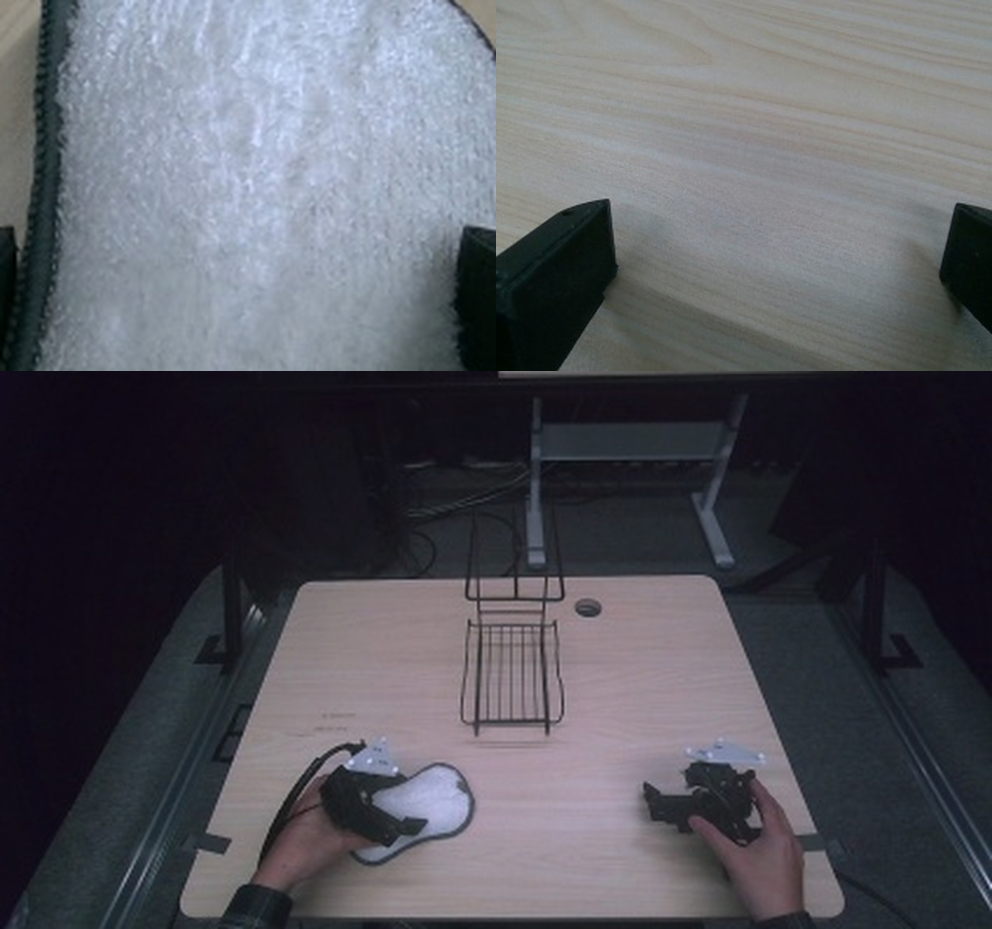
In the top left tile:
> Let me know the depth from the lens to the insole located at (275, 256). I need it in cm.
9.5 centimetres
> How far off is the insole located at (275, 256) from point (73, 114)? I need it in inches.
1.6 inches
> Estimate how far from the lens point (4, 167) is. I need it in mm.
113 millimetres
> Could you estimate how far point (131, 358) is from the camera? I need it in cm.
8.3 centimetres
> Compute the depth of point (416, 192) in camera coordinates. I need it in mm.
105 millimetres
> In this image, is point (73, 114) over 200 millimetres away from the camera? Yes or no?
No
